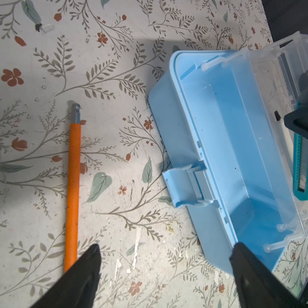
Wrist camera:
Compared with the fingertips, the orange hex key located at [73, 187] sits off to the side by 0.09 m left.
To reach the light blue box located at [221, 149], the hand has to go right.
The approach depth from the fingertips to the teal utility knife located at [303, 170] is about 0.13 m.
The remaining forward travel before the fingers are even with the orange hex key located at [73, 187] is 0.08 m.
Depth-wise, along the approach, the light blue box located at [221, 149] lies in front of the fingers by 0.21 m.
